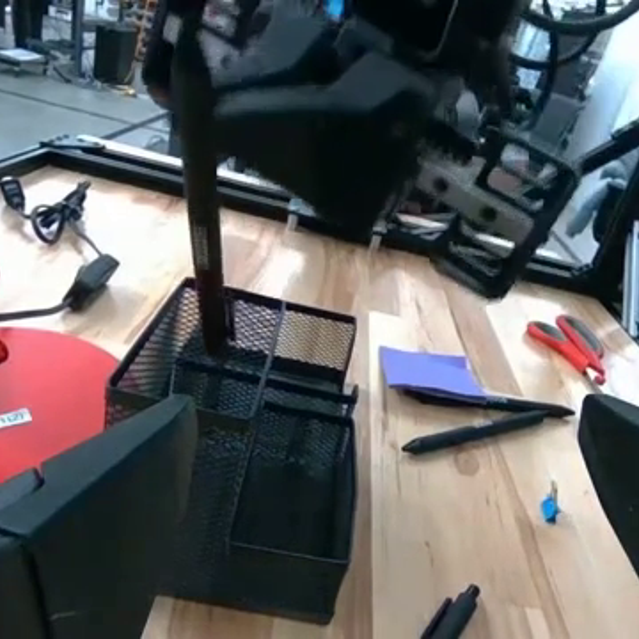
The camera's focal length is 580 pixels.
> Where do I need to move, side to side and up and down, to be pointing at the organizer at <260, 556>? No need to be exact. Spell it out.
left five centimetres; down eleven centimetres
> For a straight-on approach to the black pen at <433, 442>, what lateral and vertical repositioning does the gripper need first? No need to be exact. Spell it out.
right five centimetres; down fifteen centimetres
> Compute the depth of the black pen at <433, 442> in camera coordinates. No need to be exact. Spell it out.
thirty-eight centimetres
